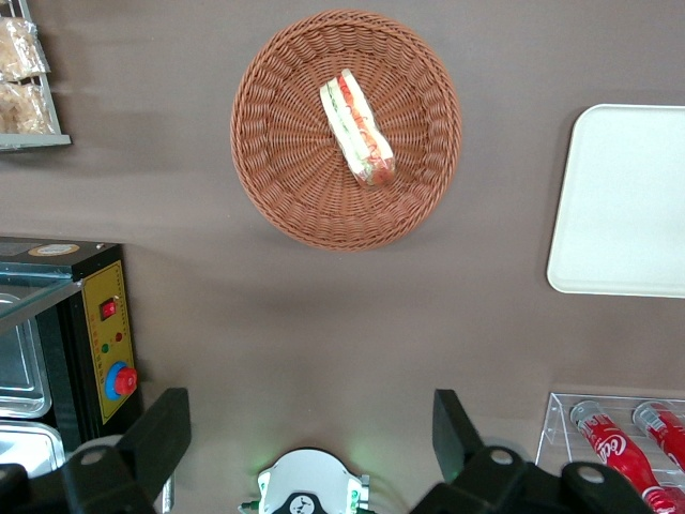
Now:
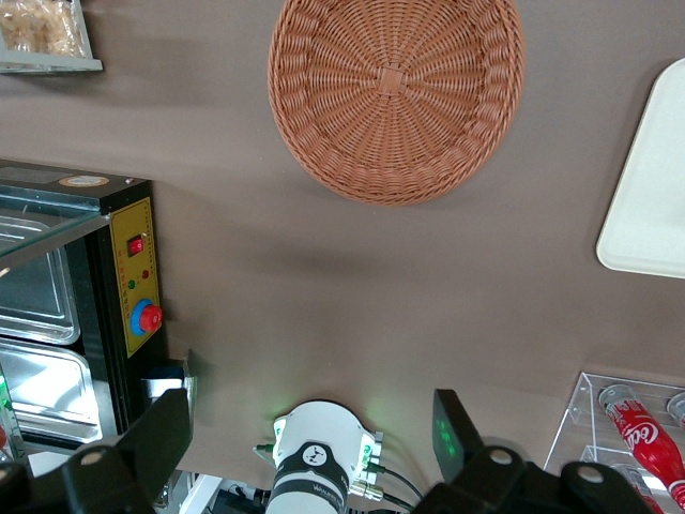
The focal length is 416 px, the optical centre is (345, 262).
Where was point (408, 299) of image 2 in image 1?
[380, 338]
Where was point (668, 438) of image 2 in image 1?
[636, 448]
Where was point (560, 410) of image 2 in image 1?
[536, 432]
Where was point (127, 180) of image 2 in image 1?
[98, 245]
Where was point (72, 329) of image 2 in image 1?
[42, 400]
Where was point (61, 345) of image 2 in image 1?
[30, 418]
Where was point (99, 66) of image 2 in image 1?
[67, 141]
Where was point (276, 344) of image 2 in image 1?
[255, 395]
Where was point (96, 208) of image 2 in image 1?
[68, 275]
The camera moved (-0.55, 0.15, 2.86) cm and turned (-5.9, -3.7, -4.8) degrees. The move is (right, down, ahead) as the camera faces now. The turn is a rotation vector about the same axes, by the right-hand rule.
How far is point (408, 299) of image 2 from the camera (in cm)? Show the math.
In image 1: (380, 338)
Lens distortion: small
Without the rotation = (380, 338) rotated by (5.9, 3.7, 4.8) degrees = (402, 299)
Parallax in x = 402 - 408 = -6 px, too small to triangulate
Depth by eye ≈ 64.9 cm
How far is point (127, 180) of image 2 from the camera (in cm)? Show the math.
In image 1: (98, 245)
Lens distortion: small
Without the rotation = (98, 245) rotated by (5.9, 3.7, 4.8) degrees = (134, 184)
Parallax in x = 134 - 127 = 7 px, too small to triangulate
Depth by eye ≈ 61.3 cm
